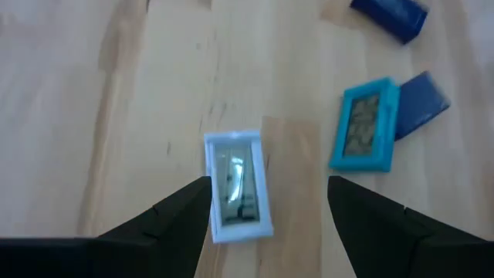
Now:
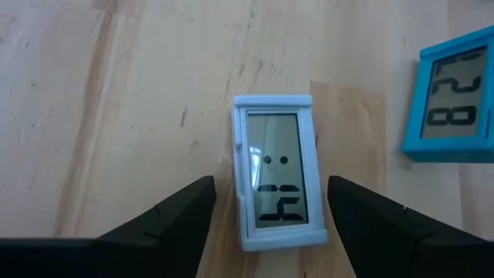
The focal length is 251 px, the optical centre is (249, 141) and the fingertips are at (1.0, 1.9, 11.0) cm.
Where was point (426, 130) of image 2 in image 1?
[346, 150]
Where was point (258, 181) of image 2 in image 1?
[224, 193]
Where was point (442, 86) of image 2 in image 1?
[356, 118]
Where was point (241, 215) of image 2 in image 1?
[212, 217]
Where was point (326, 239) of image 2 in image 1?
[272, 233]
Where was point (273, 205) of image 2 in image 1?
[235, 210]
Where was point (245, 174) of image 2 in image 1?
[214, 189]
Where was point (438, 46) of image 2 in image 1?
[354, 89]
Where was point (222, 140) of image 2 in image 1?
[198, 164]
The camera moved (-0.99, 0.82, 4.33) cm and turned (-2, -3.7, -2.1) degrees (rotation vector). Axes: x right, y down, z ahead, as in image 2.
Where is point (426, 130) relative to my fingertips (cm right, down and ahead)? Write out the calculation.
Same point in image 1: (346, 150)
Lens distortion: small
With the camera's turn undone = (346, 150) rotated by (2, 3.7, 2.1) degrees = (365, 145)
Shift in x = 365 - 426 = -61 px
Pixels from centre = 365 - 249 = 116 px
Depth = (focal length × move right - pixels from centre × move ahead) / shift = (251 × (-0.99) - 116 × 4.33) / (-61) = (-248.49 - 502.28) / (-61) = -750.77 / (-61) = 12.3 cm
Right of the camera = (x - centre x) × depth / focal length = (426 - 249) × 12.3 / 251 = 8.7 cm
Down from the camera = (y - centre y) × depth / focal length = (130 - 141) × 12.3 / 251 = -0.5 cm
From the fingertips = (right, down, depth) - fingertips = (8.7, -0.5, 12.3) - (1.0, 1.9, 11.0) = (7.7, -2.4, 1.3) cm
Is that point where the fingertips would close? no
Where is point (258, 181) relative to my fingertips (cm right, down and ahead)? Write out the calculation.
Same point in image 1: (224, 193)
Lens distortion: small
With the camera's turn undone = (224, 193) rotated by (2, 3.7, 2.1) degrees = (239, 183)
Shift in x = 239 - 258 = -19 px
Pixels from centre = 239 - 249 = -10 px
Depth = (focal length × move right - pixels from centre × move ahead) / shift = (251 × (-0.99) - (-10) × 4.33) / (-19) = (-248.49 - (-43.3)) / (-19) = -205.19 / (-19) = 10.8 cm
Right of the camera = (x - centre x) × depth / focal length = (258 - 249) × 10.8 / 251 = 0.4 cm
Down from the camera = (y - centre y) × depth / focal length = (181 - 141) × 10.8 / 251 = 1.7 cm
From the fingertips = (right, down, depth) - fingertips = (0.4, 1.7, 10.8) - (1.0, 1.9, 11.0) = (-0.6, -0.2, -0.2) cm
Is that point where the fingertips would close? yes
